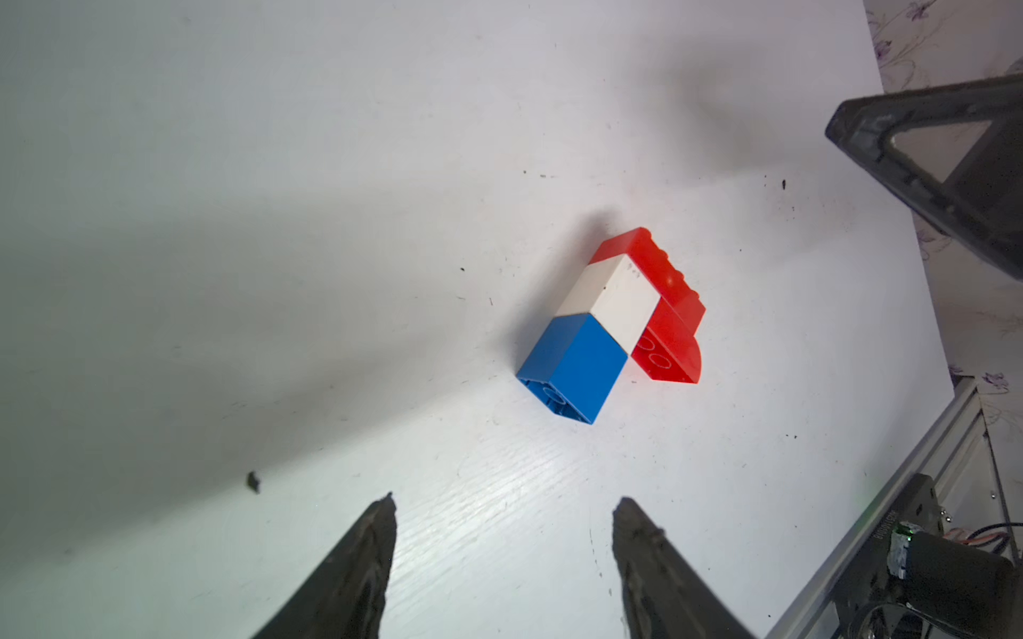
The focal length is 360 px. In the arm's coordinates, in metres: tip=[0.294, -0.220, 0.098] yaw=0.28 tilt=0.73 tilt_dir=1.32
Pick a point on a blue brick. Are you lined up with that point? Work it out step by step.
Blue brick: pixel (573, 365)
Where the gripper would land, going straight down: (434, 455)
Error right in the picture ≈ 0.057 m
Error up in the picture ≈ 0.039 m
Picture right, in the arm's axes = (cos(yaw), sin(yaw)) = (cos(0.28), sin(0.28)) = (0.961, 0.276)
Picture up, in the arm's axes = (-sin(yaw), cos(yaw)) = (-0.276, 0.961)
Move = error right · picture right + error up · picture up = 0.057 · (0.961, 0.276) + 0.039 · (-0.276, 0.961) = (0.044, 0.053) m
Goal = tip + move = (0.294, -0.220) + (0.044, 0.053) = (0.338, -0.167) m
Length of the move = √(0.044² + 0.053²) = 0.069 m
Lined up (within 0.02 m)? 0.069 ≥ 0.02, so no
